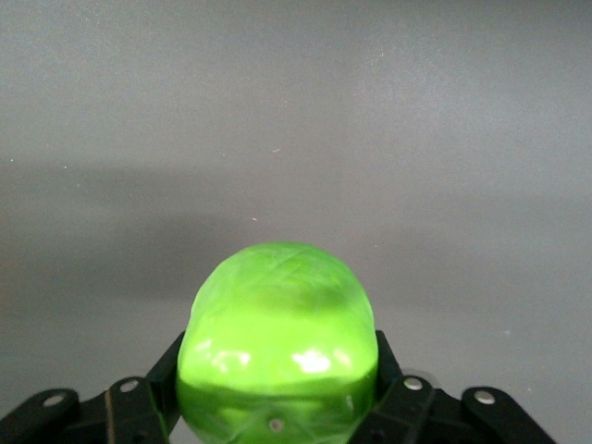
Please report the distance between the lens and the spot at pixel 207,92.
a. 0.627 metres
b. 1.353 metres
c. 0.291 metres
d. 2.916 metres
c
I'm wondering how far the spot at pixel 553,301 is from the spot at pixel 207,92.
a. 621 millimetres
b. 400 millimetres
b
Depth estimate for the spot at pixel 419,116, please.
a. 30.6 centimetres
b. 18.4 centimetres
a
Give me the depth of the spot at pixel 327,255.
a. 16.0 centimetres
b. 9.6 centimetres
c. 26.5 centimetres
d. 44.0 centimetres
a
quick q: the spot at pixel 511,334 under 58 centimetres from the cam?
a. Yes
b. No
a
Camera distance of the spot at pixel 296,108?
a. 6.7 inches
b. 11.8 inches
b
